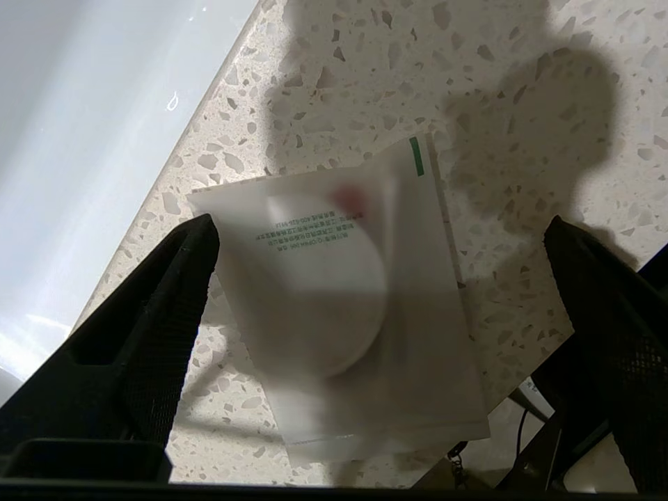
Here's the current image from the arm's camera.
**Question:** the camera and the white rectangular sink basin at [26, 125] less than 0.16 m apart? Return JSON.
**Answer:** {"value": false}

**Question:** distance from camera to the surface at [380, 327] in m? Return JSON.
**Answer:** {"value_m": 0.144}

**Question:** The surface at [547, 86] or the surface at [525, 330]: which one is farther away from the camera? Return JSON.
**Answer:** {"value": "surface at [525, 330]"}

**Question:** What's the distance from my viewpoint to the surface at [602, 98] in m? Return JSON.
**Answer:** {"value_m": 0.123}

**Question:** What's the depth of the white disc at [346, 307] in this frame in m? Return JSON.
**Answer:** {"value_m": 0.142}

